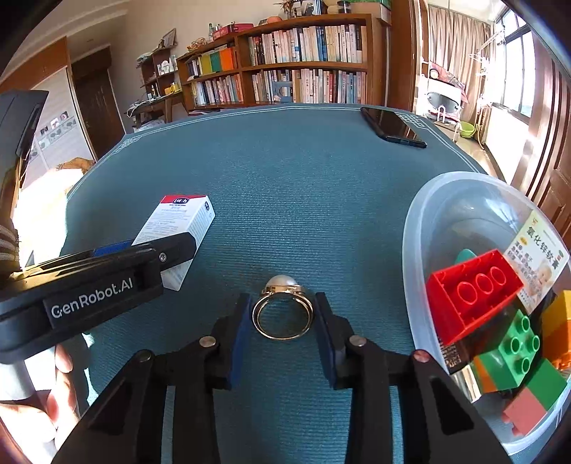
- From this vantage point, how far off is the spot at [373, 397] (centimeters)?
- 5 cm
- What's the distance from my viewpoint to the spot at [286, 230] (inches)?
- 6 in
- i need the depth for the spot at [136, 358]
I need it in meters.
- 0.06 m
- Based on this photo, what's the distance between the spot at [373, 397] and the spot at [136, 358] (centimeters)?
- 8 cm
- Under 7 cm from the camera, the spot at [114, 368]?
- no
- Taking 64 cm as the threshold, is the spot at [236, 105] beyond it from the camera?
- yes
